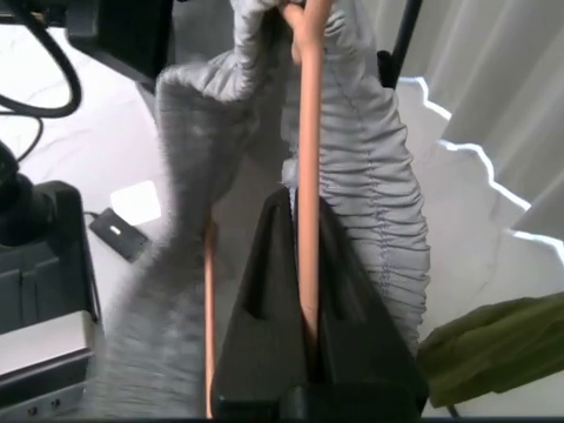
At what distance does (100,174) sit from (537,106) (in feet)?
4.765

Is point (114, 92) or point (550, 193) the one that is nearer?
point (550, 193)

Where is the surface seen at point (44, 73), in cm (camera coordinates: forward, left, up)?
(161.5, 106.2, 61.8)

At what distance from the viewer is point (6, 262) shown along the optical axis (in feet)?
1.552

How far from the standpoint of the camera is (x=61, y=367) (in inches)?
16.68

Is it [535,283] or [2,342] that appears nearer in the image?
[2,342]

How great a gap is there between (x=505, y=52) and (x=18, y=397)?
138.7cm

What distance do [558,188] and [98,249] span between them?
4.648 feet

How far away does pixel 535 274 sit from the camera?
1.202m

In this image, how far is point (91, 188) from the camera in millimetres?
1341

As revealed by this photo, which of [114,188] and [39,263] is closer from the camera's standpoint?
[39,263]

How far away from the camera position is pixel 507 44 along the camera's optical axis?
3.672 feet

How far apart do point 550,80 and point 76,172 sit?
5.103ft

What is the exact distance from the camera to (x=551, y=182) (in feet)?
3.825

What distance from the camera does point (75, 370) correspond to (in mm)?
430

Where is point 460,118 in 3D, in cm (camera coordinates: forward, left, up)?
(136.5, -63.1, 33.2)

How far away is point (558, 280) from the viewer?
1.190 metres

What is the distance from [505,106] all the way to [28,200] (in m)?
1.346

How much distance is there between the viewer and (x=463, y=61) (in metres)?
1.315

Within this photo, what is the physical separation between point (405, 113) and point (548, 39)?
566mm

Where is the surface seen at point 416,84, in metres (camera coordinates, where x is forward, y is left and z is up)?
(1.619, -0.568, 0.540)

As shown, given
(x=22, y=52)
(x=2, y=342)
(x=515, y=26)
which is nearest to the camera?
(x=2, y=342)

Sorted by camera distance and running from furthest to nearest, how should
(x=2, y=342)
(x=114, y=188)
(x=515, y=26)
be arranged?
1. (x=114, y=188)
2. (x=515, y=26)
3. (x=2, y=342)
